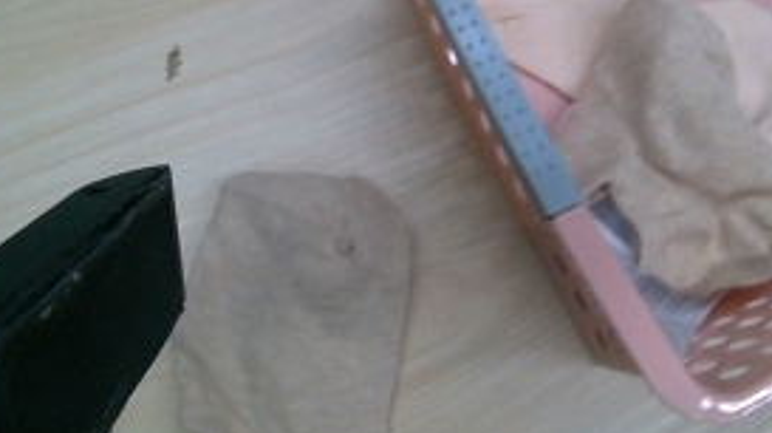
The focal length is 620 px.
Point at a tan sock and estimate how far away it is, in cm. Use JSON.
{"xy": [663, 145], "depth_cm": 22.5}
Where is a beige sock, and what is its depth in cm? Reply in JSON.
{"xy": [289, 332], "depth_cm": 23.5}
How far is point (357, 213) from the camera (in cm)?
24.9
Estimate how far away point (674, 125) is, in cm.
22.6
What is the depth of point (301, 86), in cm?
26.3
